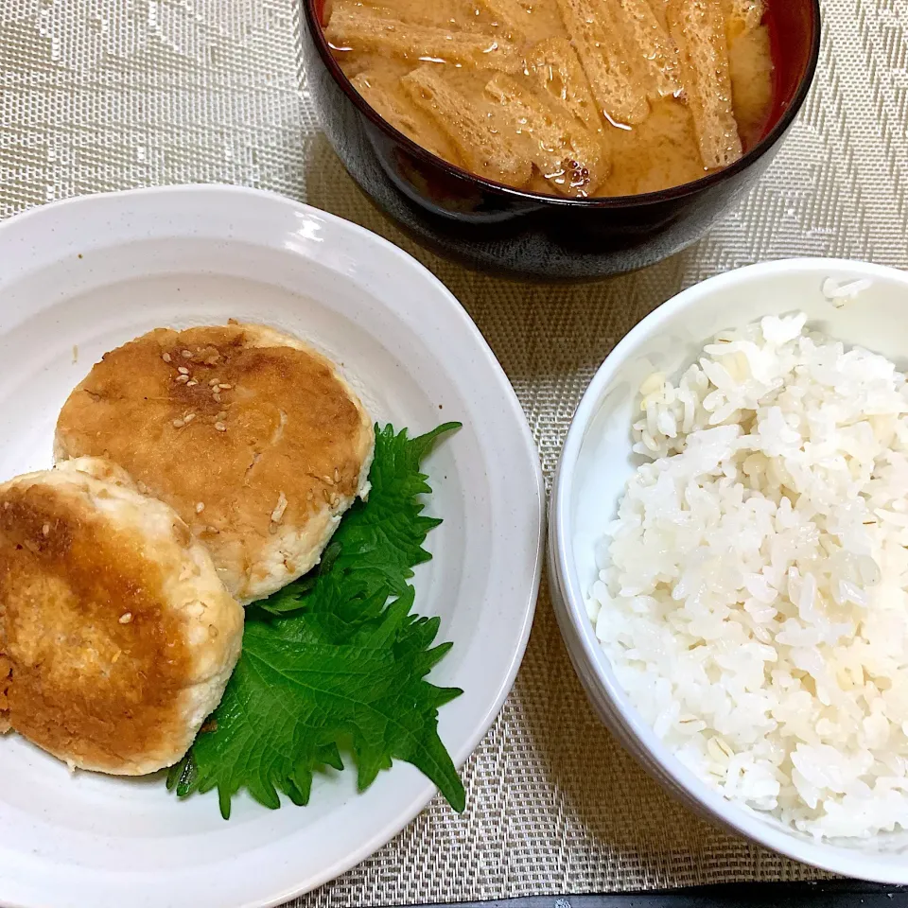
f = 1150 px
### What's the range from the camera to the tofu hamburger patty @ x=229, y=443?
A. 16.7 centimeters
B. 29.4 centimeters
B

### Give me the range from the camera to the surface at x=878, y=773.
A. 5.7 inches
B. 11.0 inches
B

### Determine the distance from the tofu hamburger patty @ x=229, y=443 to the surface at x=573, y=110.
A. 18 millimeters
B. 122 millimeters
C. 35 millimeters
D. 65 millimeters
B

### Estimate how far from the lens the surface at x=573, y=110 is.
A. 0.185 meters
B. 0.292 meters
B

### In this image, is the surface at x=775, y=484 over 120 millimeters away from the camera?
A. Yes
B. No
A

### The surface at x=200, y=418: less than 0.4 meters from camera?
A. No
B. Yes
B

